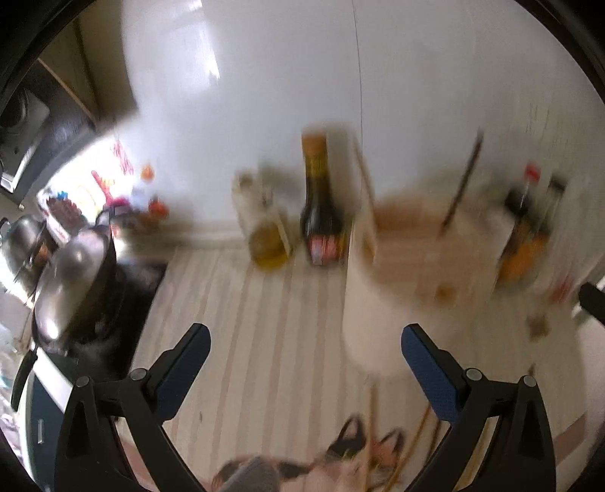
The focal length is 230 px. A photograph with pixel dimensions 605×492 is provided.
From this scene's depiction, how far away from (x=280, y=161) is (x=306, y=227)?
11.6 cm

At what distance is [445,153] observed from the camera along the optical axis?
293 mm

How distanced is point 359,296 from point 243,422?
10.33 inches

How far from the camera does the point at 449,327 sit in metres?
0.16

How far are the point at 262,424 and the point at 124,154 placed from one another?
0.54 m

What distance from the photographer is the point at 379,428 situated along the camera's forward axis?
24.7 centimetres

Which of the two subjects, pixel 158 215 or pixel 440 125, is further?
pixel 158 215

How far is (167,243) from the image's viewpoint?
1.706ft

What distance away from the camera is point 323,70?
0.23 m

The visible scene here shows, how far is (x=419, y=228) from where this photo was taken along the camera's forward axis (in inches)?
8.96

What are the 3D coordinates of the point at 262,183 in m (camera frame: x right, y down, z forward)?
(-0.063, -0.112, 0.334)

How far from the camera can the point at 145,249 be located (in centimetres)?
53.5

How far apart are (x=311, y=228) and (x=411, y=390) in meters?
0.29

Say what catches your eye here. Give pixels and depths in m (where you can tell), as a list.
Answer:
- pale utensil holder [401, 288]: 0.167 m
- light chopstick [364, 172]
- oil bottle [265, 227]: 0.369 m
- pot [72, 280]
- dark sauce bottle [321, 204]: 0.335 m

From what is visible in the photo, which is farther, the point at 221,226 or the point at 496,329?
the point at 221,226

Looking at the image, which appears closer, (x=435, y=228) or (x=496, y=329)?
(x=435, y=228)

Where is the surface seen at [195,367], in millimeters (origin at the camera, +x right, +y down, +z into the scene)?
(-47, 48, 85)

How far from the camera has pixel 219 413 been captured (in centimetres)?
28.1
